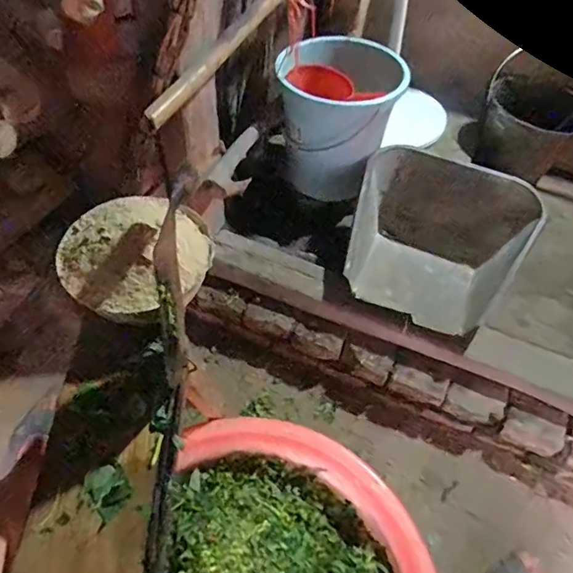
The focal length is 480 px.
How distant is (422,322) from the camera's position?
3.432 feet

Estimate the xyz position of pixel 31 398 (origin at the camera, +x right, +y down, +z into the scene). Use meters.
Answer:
(-0.547, 0.241, 1.040)

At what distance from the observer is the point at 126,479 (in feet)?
1.808

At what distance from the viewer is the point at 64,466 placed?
0.565m

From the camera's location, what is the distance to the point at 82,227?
656 mm

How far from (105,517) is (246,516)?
0.333 metres

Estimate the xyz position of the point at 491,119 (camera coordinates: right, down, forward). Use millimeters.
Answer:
(665, -543, 1571)

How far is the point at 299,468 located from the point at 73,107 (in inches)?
29.36

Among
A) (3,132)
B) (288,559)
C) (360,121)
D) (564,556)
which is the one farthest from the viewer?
(360,121)

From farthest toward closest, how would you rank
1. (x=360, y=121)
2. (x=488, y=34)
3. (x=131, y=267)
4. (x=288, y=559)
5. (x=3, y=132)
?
(x=488, y=34) > (x=360, y=121) > (x=288, y=559) > (x=3, y=132) > (x=131, y=267)

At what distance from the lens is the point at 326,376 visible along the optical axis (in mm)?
1117

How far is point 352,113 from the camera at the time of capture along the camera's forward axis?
1145 mm

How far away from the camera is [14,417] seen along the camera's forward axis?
1.018 m

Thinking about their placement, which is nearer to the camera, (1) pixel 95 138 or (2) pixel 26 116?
(2) pixel 26 116

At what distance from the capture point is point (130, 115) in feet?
2.870

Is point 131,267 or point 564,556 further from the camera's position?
point 564,556

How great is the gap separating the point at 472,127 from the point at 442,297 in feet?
2.322

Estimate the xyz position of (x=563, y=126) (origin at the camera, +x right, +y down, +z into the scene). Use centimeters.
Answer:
(86.0, -49.6, 150.3)

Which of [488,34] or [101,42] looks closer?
[101,42]

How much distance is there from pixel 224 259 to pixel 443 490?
2.261 ft

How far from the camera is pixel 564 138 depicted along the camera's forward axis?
153.2cm

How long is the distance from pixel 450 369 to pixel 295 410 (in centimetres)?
36.4

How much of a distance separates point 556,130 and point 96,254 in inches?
58.19
